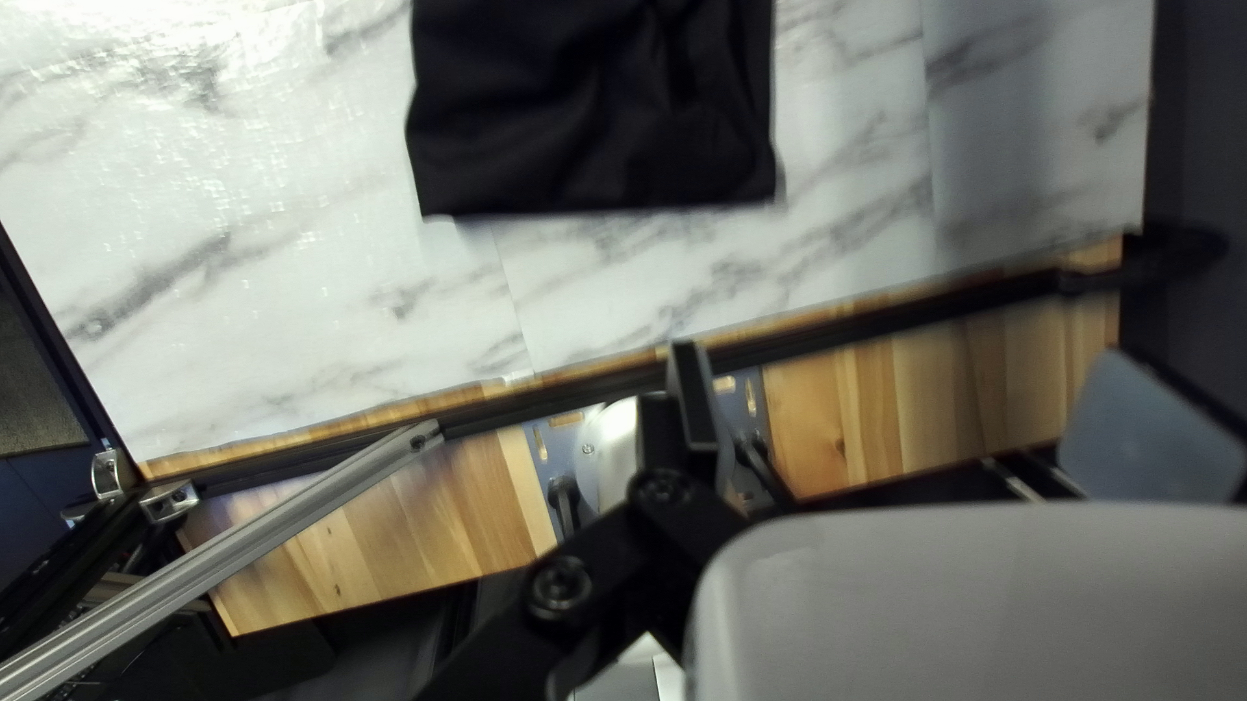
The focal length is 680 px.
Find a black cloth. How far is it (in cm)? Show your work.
Location: (591, 106)
Endpoints: (411, 107), (769, 101)
Size in the image = √((769 − 411)² + (107 − 101)²) = 358 px
True size ≈ 23.0 cm
Distance from the camera = focal length × true size / size in the image = 680 × 23.0 / 358 = 43.7 cm
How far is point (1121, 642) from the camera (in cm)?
6.4
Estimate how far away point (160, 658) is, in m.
0.631
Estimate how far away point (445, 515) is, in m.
0.555
